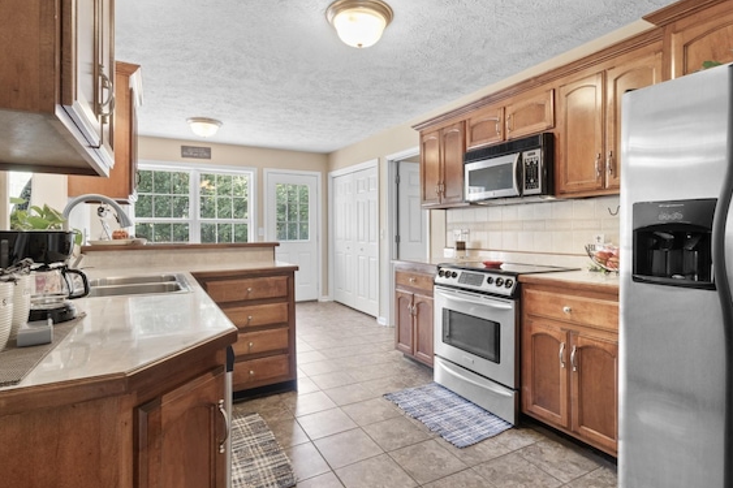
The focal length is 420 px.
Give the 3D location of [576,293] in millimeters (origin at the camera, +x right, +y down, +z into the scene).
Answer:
(1074, 251, 2150)

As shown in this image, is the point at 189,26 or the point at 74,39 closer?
the point at 74,39

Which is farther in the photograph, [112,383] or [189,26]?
[189,26]

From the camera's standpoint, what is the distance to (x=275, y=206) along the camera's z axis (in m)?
6.20

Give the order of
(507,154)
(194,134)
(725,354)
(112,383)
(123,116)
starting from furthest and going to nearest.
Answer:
1. (194,134)
2. (507,154)
3. (123,116)
4. (725,354)
5. (112,383)

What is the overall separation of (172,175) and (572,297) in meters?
5.22

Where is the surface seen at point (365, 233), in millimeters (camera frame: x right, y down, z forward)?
(-20, -146, 5627)

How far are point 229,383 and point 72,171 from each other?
3.49 feet

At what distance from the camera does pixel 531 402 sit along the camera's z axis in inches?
94.9

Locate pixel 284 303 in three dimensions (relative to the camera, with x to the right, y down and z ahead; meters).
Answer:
(-0.57, 0.41, 2.89)

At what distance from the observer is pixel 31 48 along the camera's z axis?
2.36 ft

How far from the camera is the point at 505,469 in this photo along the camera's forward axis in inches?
80.4

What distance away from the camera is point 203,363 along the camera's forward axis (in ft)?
3.43

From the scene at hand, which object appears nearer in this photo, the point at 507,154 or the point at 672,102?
the point at 672,102

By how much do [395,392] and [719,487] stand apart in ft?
6.00

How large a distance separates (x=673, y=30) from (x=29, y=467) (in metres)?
2.72

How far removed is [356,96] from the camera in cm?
382

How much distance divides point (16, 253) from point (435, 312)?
2498mm

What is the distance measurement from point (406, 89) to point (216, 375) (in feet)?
10.3

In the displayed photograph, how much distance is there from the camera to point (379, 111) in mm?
4276

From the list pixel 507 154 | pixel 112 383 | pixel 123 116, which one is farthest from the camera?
pixel 507 154

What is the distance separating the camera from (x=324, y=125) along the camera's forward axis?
4843 millimetres

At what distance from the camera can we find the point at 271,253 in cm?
331
